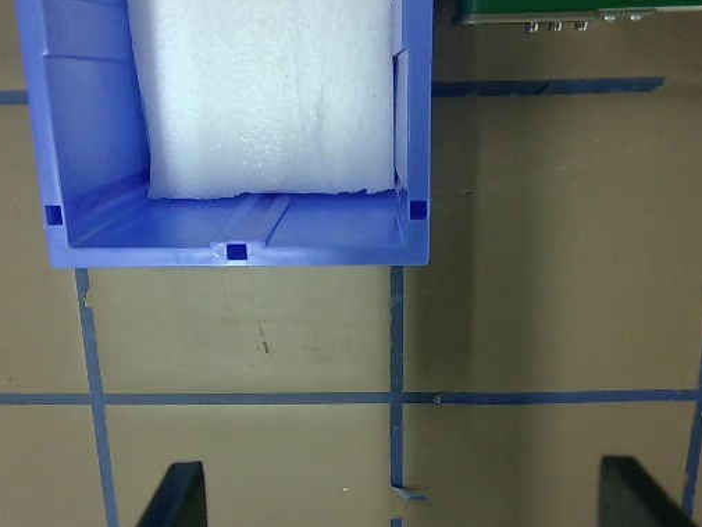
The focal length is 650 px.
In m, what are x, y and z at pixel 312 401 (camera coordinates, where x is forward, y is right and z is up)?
(0.534, -0.032, -0.112)

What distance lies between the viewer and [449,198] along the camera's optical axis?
478mm

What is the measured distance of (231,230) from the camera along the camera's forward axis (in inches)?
14.86

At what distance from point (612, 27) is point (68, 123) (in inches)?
13.87

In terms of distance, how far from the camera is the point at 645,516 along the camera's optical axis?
0.116 meters

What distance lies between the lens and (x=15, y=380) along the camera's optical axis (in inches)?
21.17

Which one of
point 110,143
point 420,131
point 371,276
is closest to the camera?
point 420,131

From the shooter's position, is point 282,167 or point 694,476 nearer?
point 282,167

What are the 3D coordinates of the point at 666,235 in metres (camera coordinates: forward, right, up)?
(0.482, 0.236, 0.021)

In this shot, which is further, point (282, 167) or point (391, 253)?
point (282, 167)

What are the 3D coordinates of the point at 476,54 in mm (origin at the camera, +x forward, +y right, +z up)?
(443, 87, 145)

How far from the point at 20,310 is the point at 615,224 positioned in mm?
466

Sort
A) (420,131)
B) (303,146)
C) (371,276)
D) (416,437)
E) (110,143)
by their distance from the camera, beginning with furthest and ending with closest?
1. (416,437)
2. (371,276)
3. (303,146)
4. (110,143)
5. (420,131)

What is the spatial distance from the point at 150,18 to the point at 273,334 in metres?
0.247

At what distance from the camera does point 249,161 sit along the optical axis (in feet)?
1.444

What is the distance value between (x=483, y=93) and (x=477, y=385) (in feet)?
0.757

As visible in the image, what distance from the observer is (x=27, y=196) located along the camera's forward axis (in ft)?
1.598

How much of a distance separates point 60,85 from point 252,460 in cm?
34.5

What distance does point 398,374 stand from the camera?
1.721ft

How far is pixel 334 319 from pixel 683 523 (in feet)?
1.331

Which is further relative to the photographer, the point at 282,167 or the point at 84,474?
the point at 84,474

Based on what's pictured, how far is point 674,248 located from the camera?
19.07 inches

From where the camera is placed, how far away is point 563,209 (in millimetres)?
477
